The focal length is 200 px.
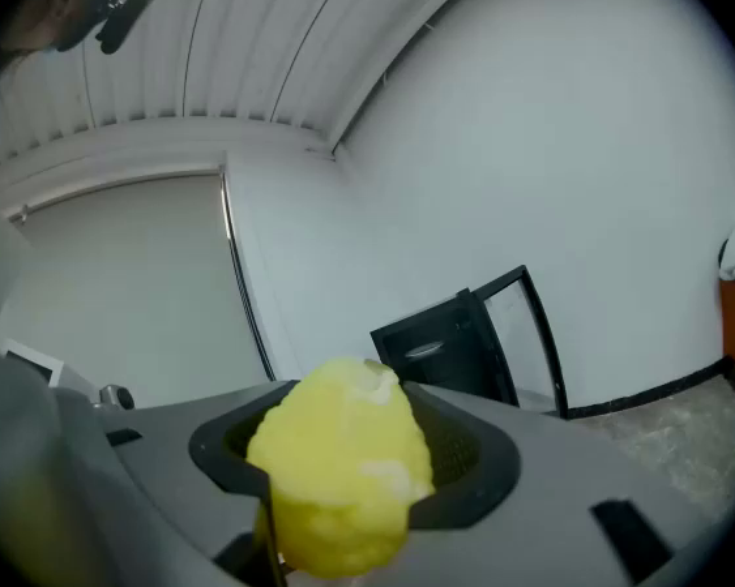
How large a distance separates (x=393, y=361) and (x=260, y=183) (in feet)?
4.613

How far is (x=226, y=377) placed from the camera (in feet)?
2.835

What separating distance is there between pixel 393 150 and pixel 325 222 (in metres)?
0.778

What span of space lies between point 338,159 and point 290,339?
68.51 inches

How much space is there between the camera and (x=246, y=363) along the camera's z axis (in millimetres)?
951

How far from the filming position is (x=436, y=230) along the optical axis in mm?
1245

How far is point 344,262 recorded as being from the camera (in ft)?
4.318

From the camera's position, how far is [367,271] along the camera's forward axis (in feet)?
4.606

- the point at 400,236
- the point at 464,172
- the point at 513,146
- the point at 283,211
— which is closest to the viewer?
the point at 513,146

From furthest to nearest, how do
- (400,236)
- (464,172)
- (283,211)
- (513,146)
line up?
(400,236)
(283,211)
(464,172)
(513,146)

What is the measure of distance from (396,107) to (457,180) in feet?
2.693

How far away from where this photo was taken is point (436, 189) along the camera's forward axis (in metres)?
1.172

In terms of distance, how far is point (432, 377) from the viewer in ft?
3.073

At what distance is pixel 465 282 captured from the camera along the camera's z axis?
1.184 metres

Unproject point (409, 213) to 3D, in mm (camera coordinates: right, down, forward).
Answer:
(308, -583, 1363)

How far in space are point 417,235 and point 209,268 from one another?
139.5 centimetres

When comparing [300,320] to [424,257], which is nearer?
[300,320]

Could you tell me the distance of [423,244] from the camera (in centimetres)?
134.0

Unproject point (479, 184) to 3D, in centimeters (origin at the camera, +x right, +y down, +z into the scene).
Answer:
(65.6, -62.5, 97.4)

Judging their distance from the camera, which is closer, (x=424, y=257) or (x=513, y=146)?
(x=513, y=146)

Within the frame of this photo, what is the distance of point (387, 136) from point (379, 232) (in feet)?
2.617

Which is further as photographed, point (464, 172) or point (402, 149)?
point (402, 149)

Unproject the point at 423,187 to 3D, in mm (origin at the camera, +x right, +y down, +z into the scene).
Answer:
(391, -726, 1231)
